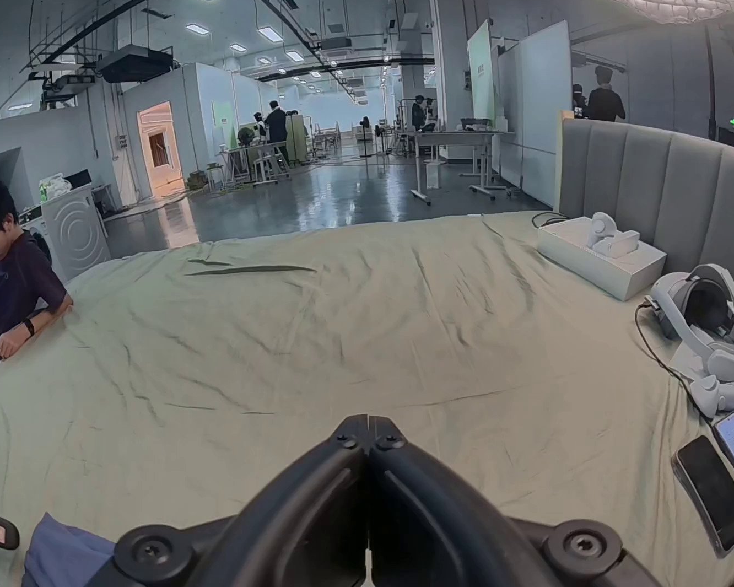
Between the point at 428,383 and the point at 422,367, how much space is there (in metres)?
0.032

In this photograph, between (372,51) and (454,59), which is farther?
(372,51)

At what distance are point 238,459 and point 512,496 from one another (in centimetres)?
30.2

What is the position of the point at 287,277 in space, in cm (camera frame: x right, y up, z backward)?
(-18.6, 3.7, -72.3)

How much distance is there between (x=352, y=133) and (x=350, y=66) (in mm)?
1596

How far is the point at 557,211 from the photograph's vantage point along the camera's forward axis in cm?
101.6

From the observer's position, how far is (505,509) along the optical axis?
242 millimetres

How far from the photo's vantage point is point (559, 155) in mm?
929

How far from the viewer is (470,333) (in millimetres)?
491

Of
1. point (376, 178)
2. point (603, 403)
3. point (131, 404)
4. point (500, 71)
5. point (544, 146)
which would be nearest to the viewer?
point (603, 403)

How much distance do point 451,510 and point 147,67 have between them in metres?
8.088

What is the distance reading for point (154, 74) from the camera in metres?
4.825

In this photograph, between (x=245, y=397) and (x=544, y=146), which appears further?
(x=544, y=146)

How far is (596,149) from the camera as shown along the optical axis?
2.356 ft

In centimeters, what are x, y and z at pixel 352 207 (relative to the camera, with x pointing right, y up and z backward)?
(-15.6, 92.3, -328.9)

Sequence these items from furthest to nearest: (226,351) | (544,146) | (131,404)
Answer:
(544,146) > (226,351) > (131,404)

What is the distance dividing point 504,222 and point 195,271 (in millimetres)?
967

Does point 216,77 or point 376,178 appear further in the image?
point 216,77

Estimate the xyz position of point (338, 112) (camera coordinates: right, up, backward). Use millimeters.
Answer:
(-603, 3865, -5988)

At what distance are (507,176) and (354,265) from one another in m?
3.740

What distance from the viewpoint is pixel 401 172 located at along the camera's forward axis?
481.1 cm

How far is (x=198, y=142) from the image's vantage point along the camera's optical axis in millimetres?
5775

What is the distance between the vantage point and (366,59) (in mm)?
5755
